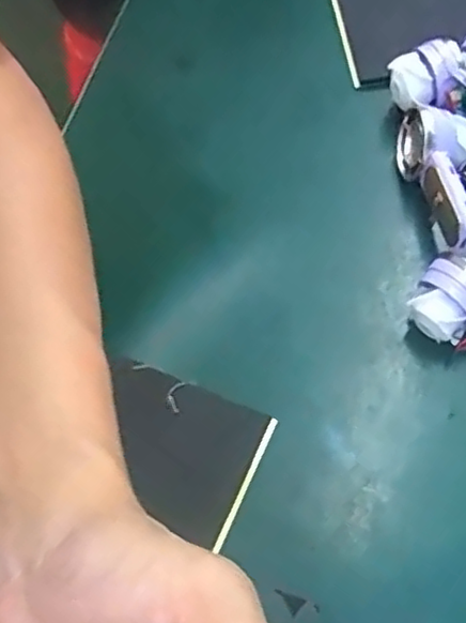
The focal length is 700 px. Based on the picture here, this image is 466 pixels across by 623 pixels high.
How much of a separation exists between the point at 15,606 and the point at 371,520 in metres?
0.170

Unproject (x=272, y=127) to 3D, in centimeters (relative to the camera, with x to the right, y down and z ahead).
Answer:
(2.6, -11.4, 45.3)

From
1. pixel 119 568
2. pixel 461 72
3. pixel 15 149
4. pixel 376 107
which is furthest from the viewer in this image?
pixel 376 107

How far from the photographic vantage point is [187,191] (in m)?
0.427

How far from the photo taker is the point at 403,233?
1.327 ft

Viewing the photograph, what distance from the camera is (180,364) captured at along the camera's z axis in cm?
36.6

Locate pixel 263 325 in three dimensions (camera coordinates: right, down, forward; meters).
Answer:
(0.017, 0.008, 0.378)

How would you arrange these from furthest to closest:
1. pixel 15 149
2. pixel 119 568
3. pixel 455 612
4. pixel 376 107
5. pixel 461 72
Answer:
pixel 376 107
pixel 461 72
pixel 15 149
pixel 455 612
pixel 119 568

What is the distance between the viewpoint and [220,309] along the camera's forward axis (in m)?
0.383

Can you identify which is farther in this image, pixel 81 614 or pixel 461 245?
pixel 461 245

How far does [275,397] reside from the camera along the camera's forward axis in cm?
35.9

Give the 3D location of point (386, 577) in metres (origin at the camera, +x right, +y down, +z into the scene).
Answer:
(0.073, 0.127, 0.320)

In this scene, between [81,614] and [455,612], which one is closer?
[81,614]

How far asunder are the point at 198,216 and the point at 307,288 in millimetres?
77

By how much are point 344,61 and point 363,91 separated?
0.027 metres

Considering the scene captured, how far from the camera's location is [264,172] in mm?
433

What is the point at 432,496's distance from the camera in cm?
33.4

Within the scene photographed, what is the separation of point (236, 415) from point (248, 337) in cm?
4.4

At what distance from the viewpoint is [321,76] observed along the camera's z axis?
1.539 ft

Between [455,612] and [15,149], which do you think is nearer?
[455,612]

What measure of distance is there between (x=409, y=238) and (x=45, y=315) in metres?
0.211

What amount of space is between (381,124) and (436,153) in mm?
71

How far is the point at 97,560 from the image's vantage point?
0.208 meters
